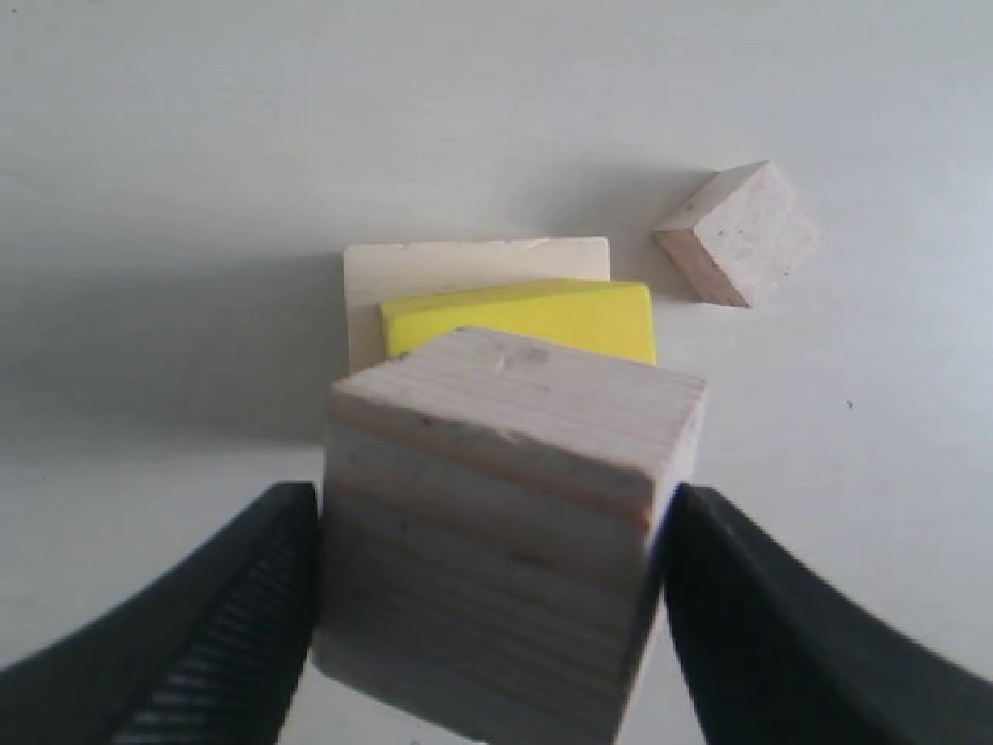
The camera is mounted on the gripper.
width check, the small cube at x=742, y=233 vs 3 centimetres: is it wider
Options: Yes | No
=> Yes
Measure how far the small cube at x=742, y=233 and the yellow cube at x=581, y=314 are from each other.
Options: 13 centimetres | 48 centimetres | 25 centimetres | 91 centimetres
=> 13 centimetres
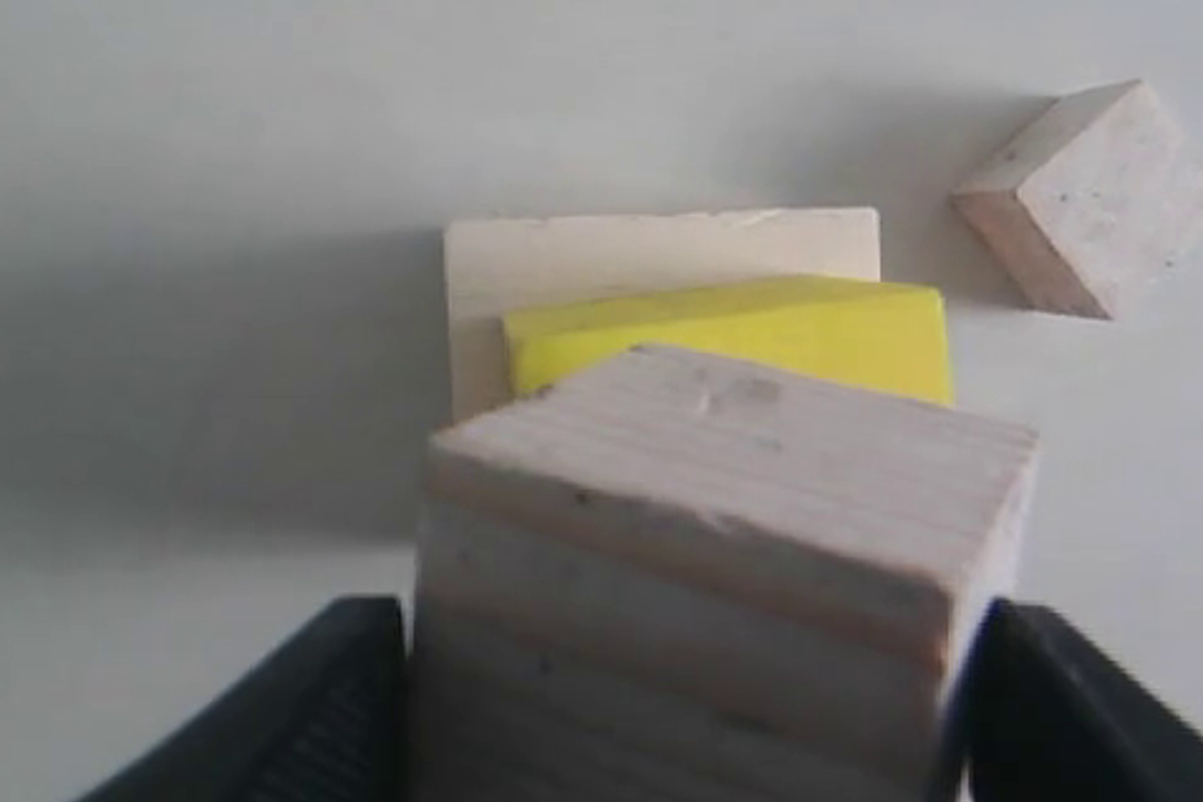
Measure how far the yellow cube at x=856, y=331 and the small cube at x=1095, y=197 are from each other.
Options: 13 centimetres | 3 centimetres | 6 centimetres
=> 13 centimetres
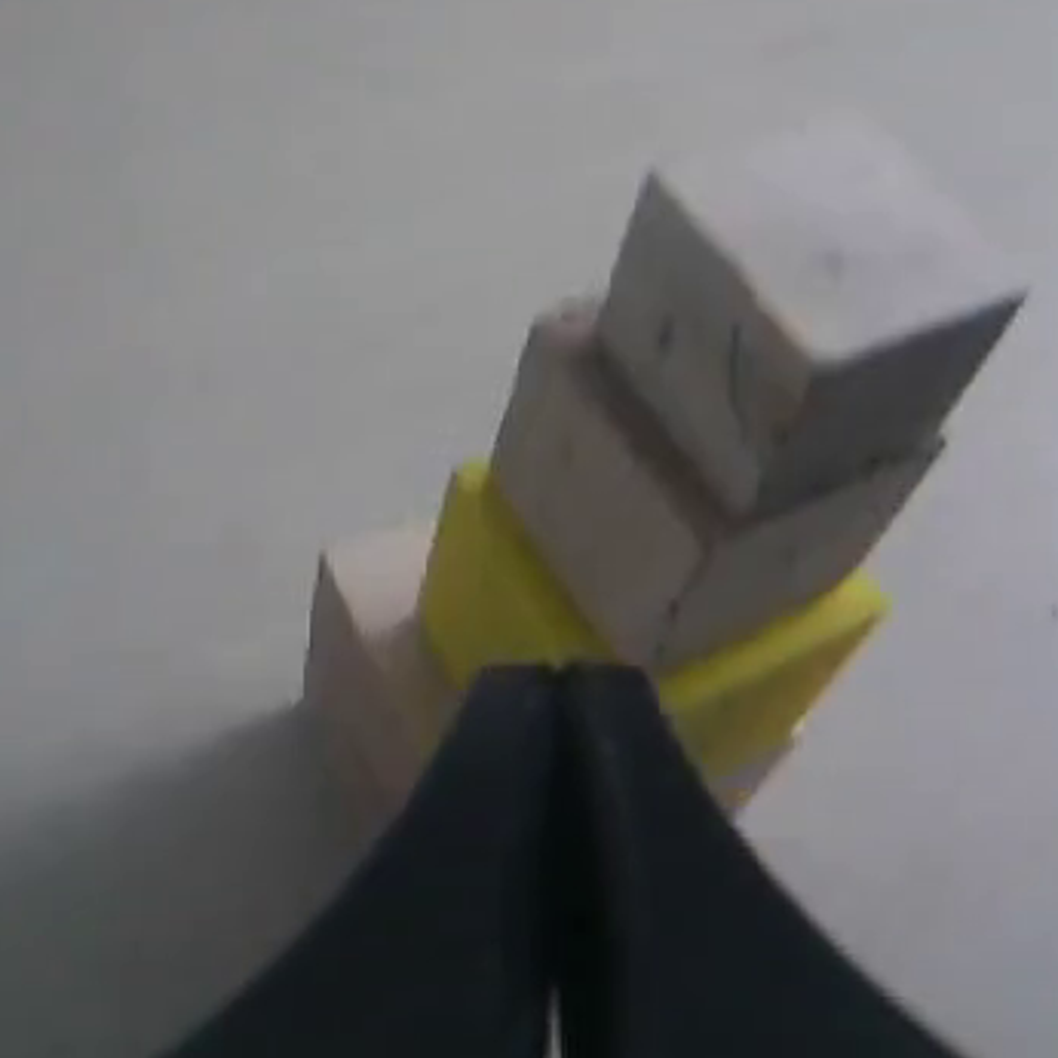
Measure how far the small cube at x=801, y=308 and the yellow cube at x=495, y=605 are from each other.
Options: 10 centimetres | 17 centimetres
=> 10 centimetres
